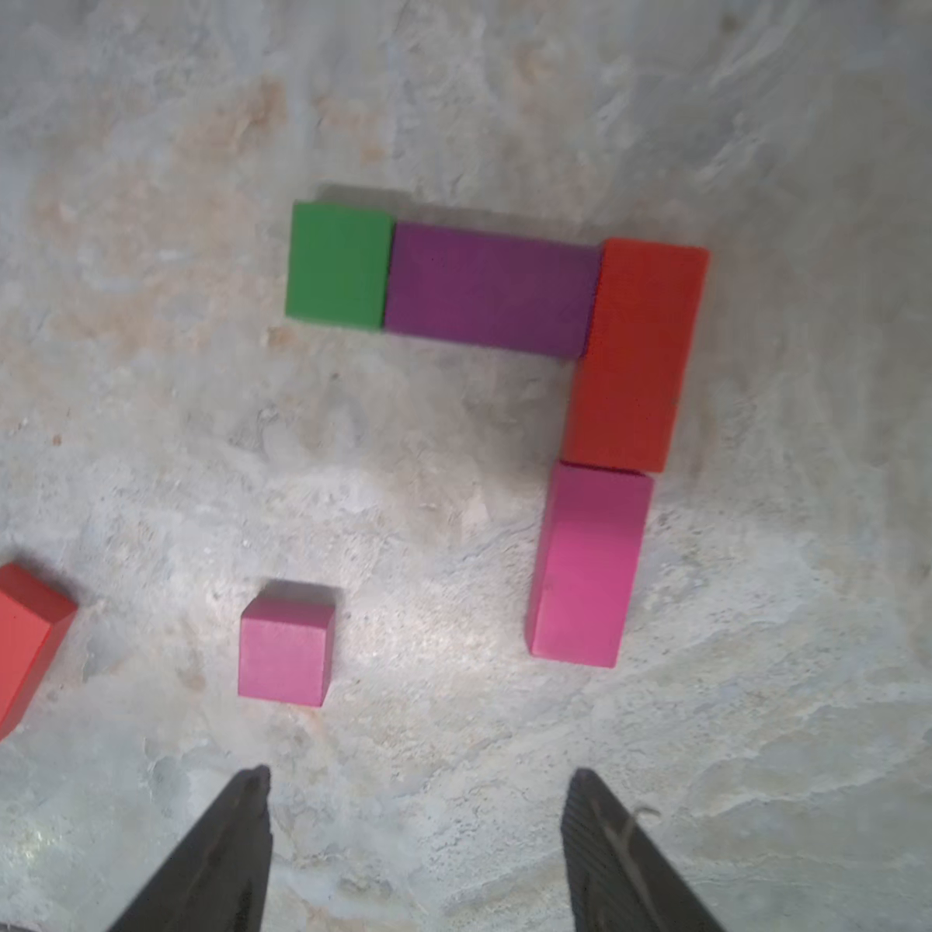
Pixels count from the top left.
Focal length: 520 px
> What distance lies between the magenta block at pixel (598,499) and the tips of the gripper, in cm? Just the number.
10.1
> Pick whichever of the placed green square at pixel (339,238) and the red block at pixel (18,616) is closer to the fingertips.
placed green square
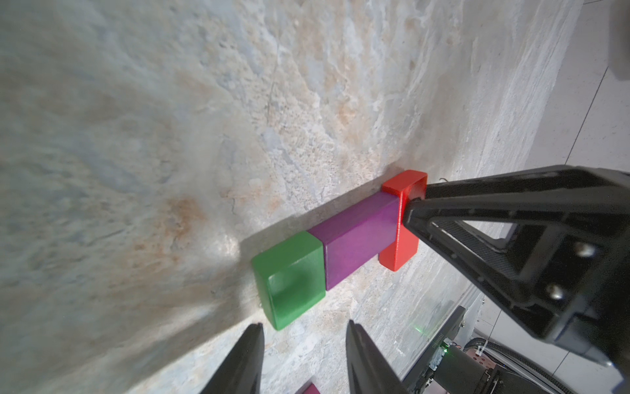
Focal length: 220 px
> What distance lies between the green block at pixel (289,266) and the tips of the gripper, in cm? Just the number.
3.1
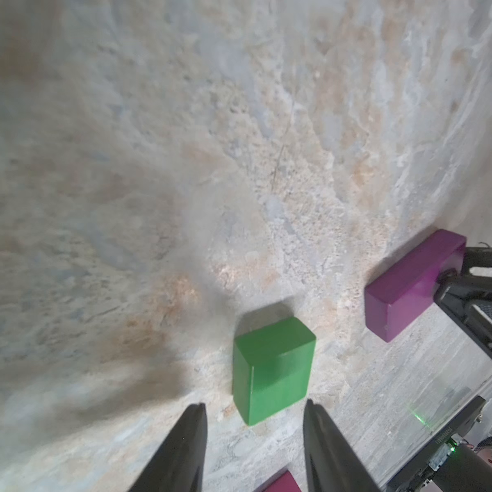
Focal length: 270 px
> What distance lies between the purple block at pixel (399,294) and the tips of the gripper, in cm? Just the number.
8.0
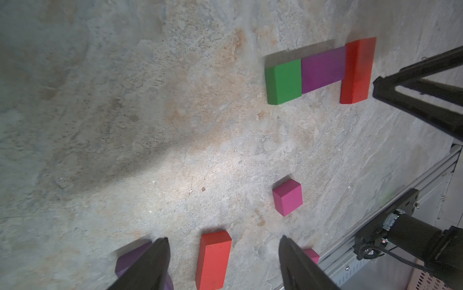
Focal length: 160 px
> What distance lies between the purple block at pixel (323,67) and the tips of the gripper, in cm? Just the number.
16.5
